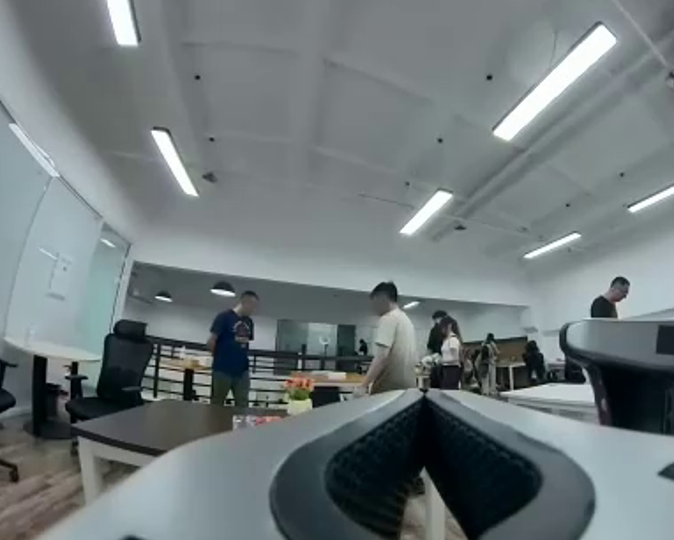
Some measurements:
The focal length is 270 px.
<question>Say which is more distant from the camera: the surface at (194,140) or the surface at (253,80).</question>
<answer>That's the surface at (194,140).</answer>
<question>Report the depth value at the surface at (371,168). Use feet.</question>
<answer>It's about 12.1 feet away.</answer>
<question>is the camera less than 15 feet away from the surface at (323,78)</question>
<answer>yes</answer>
